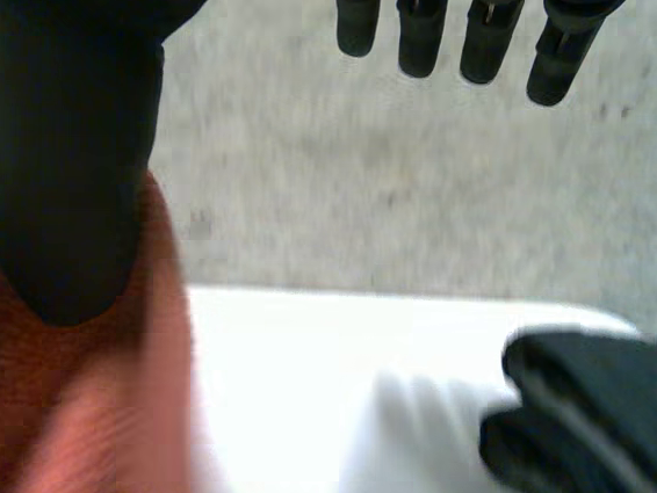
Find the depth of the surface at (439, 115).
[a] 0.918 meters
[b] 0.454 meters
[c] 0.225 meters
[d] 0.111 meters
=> b
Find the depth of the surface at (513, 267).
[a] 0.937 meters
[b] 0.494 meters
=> b
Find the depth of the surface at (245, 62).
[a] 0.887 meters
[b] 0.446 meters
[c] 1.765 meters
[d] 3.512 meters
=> b
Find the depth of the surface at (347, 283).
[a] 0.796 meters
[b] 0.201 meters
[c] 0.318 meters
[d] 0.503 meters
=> d
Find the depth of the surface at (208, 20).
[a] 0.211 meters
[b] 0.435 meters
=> b
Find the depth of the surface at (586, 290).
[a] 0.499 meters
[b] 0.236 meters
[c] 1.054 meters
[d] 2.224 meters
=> a
